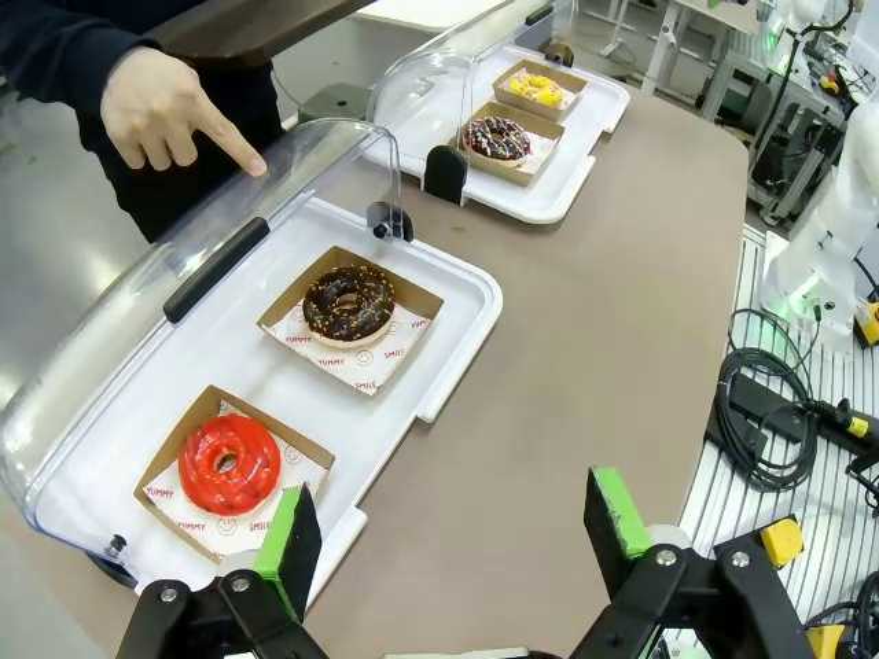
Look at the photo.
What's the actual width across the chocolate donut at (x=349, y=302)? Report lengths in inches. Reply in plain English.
The real width of the chocolate donut at (x=349, y=302) is roughly 3.5 in.
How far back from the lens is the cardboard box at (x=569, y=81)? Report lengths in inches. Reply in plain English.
In this image, the depth of the cardboard box at (x=569, y=81) is roughly 31.6 in.
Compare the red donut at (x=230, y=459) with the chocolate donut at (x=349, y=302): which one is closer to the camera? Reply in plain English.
Of the red donut at (x=230, y=459) and the chocolate donut at (x=349, y=302), the shallower in depth is the red donut.
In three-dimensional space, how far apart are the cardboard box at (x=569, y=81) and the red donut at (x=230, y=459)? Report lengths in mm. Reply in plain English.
The cardboard box at (x=569, y=81) and the red donut at (x=230, y=459) sit about 815 mm from each other.
